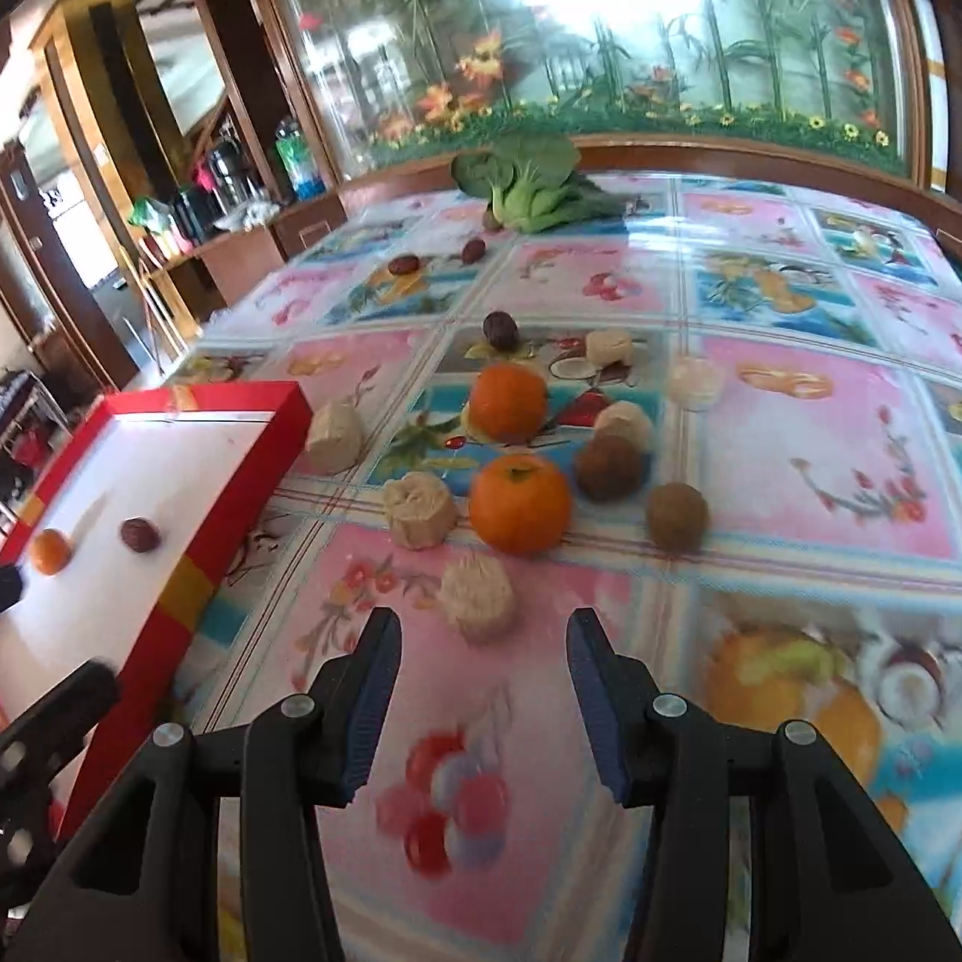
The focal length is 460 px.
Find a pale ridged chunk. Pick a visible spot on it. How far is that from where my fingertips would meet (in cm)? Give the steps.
Where the fingertips would meet: at (487, 626), depth ≈ 12.9 cm
Pale ridged chunk: at (478, 598), depth ≈ 13.6 cm
Forward = object depth - fingertip depth = 13.6 - 12.9 = 0.7 cm
Right of the fingertips ≈ -0.3 cm
Down from the fingertips ≈ -0.7 cm
Straight-line distance = √(forward² + right² + down²) = √(0.7² + (-0.3)² + (-0.7)²) = 1.0 cm
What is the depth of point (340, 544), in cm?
18.6
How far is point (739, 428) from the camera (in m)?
0.175
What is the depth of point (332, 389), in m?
0.267
